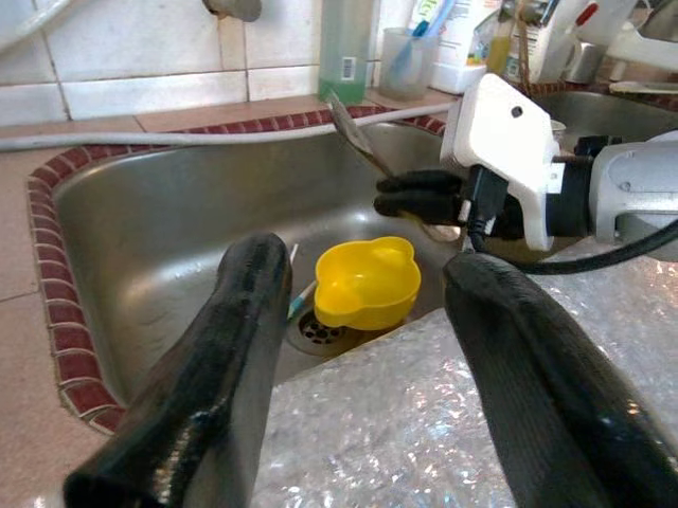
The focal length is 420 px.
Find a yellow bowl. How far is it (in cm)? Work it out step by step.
Pixel: (364, 279)
Edge pixels: (315, 284), (421, 284)
Span in the image = 421 - 315 = 106 px
Physical span ≈ 10.5 cm
Depth = focal length * physical span / span in the image = 420 * 10.5 / 106 = 41.6 cm
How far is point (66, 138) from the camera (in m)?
0.358
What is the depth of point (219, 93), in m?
0.486
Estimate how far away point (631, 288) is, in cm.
22.2
